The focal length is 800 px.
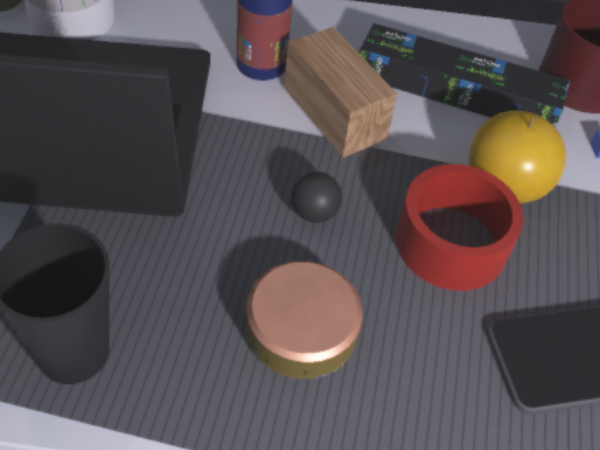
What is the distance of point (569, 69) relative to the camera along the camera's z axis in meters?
0.765

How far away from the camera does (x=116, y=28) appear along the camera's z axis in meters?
0.815

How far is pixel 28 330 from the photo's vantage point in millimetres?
497

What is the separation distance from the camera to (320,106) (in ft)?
2.376

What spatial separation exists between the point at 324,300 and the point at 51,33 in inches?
16.14

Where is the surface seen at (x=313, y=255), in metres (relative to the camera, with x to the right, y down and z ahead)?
(0.011, 0.024, 0.660)

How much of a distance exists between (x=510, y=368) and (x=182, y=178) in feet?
0.997

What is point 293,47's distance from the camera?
72.6 cm

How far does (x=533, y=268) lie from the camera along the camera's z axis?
0.669m

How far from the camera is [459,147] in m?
0.750

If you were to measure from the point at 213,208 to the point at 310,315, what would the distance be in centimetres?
14.8

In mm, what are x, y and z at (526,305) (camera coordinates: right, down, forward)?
(179, 64, 647)

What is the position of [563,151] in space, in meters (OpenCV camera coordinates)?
(0.218, -0.061, 0.671)

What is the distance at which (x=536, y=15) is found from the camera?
1070 mm

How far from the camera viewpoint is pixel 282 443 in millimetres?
563
